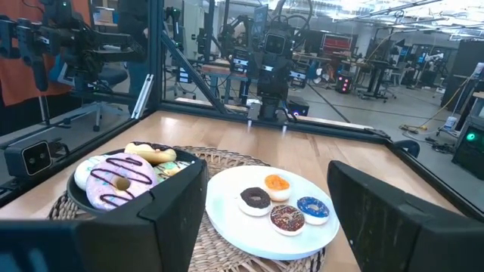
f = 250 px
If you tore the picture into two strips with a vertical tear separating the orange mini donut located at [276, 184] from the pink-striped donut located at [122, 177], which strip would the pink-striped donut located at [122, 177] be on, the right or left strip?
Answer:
Left
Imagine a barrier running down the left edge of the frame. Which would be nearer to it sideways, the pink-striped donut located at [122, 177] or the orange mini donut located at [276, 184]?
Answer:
The pink-striped donut
